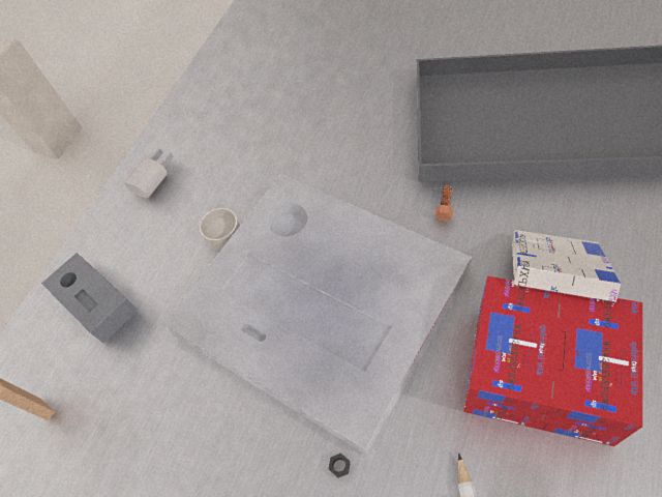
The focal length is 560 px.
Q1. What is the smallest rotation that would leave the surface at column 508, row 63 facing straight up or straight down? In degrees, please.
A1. About 90°.

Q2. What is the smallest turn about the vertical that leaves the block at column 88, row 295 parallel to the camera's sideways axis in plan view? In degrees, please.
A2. About 41°.

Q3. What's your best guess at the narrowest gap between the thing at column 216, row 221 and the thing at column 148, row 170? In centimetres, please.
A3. About 7 centimetres.

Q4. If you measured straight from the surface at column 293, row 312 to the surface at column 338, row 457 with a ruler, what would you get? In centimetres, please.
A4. About 11 centimetres.

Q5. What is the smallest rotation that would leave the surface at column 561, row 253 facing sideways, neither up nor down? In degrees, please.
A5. About 48°.

